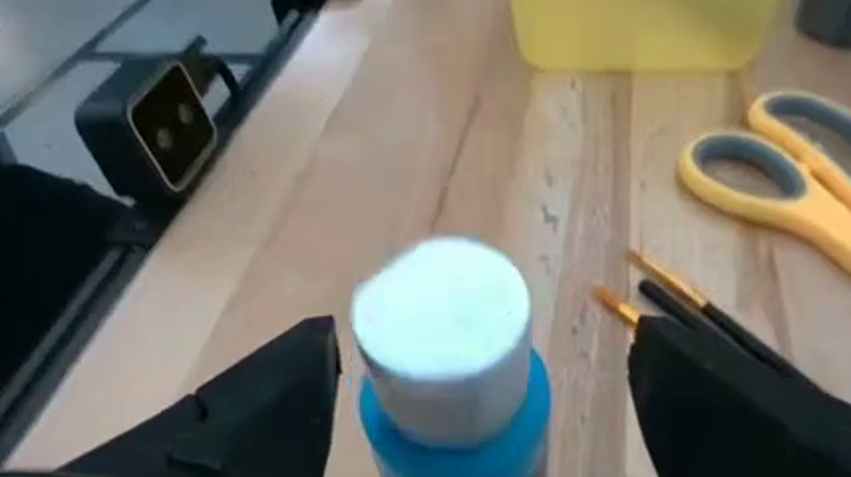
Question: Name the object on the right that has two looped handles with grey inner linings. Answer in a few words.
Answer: A pair of scissors

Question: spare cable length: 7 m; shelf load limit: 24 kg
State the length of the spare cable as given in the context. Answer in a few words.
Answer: 7 m

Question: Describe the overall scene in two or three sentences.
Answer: A blue bottle with a white cap stands on a light wooden tabletop between two dark gripper fingers. Scissors and some thin brushes lie to the right, and part of a yellow container is visible at the top. A dark, boxy device with a glossy front is mounted near the table's edge on the left.

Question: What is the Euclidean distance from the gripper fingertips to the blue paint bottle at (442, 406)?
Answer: 20 mm

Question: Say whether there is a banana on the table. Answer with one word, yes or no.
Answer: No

